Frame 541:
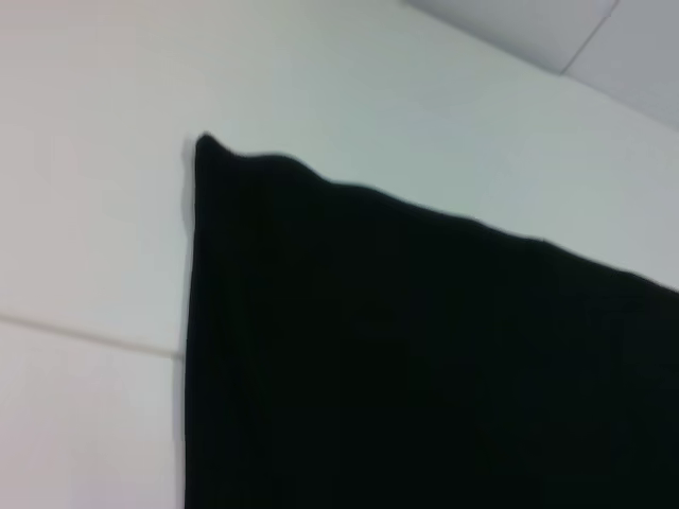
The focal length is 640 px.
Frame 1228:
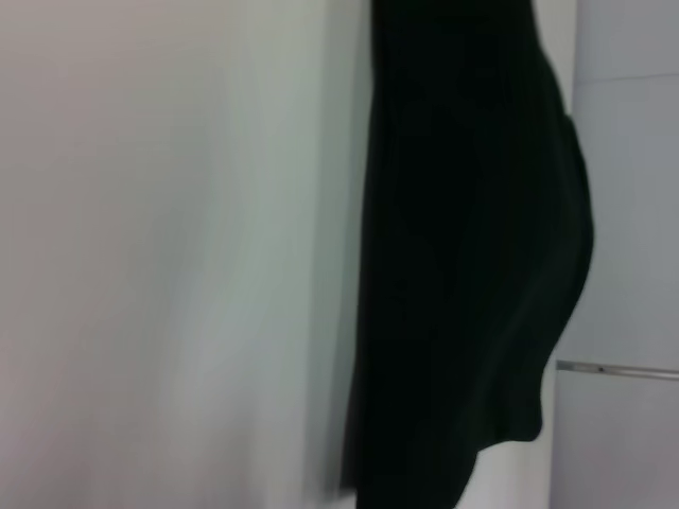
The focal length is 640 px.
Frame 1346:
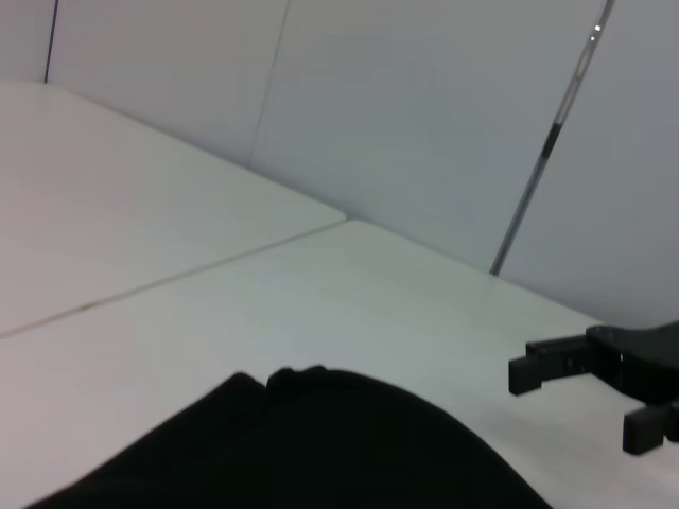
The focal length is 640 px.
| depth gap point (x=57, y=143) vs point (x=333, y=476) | 422 millimeters |
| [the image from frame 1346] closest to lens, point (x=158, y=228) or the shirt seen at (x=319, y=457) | the shirt seen at (x=319, y=457) |
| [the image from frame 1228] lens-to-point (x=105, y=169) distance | 128 millimeters |
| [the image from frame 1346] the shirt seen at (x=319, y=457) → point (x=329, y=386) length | 69 millimeters |
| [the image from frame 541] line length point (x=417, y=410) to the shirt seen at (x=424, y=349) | 43 millimeters |
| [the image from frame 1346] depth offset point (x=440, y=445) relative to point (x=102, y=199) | -246 millimeters |
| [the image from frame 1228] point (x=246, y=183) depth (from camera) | 173 millimeters |
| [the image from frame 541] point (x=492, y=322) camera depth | 403 millimeters |
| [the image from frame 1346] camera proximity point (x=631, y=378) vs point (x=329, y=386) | point (x=631, y=378) |
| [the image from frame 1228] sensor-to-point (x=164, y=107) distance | 143 millimeters |
